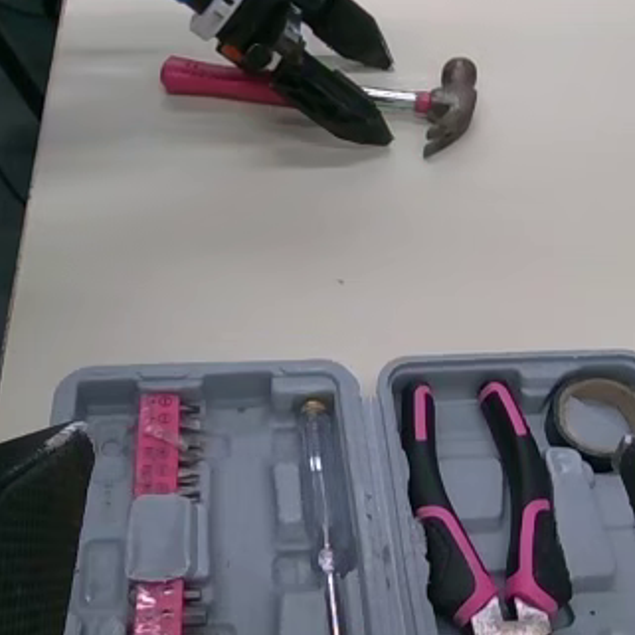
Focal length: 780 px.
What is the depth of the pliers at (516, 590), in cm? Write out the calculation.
Real size ≈ 4.9 cm
Edges: (434, 606), (570, 580)
Size in the image = sqrt((570 - 434)^2 + (606 - 580)^2) = 138 px
Distance = focal length * real size / size in the image = 780 * 4.9 / 138 = 27.7 cm
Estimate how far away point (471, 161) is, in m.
0.423
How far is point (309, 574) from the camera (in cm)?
27.8
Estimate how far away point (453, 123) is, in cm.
42.6
